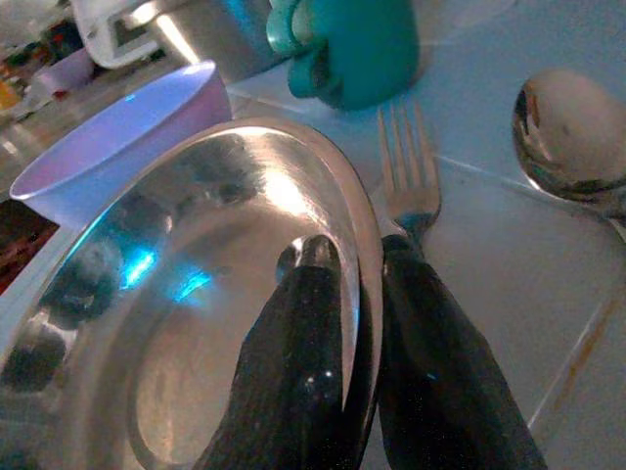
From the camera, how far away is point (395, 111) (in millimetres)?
222

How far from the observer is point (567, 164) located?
0.124 metres

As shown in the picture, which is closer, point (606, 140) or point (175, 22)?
point (606, 140)

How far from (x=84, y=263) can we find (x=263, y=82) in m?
0.259

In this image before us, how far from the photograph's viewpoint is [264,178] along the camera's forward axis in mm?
149

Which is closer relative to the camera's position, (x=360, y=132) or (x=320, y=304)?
(x=320, y=304)

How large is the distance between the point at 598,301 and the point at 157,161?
161 mm

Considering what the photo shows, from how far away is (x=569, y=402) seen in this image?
9.3 cm

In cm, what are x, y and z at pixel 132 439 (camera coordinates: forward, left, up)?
(13.9, 6.4, -7.3)

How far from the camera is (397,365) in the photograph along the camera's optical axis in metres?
0.063

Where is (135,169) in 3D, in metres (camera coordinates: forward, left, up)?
(0.185, 0.084, 0.029)

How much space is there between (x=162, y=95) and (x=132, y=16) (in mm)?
152

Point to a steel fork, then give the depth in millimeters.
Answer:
(409, 176), 172 millimeters

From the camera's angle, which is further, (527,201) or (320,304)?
(527,201)

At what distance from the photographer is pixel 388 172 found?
180 millimetres

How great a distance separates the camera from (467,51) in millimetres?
239

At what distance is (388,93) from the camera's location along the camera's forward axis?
0.224 meters

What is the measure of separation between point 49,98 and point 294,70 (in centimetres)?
99.4
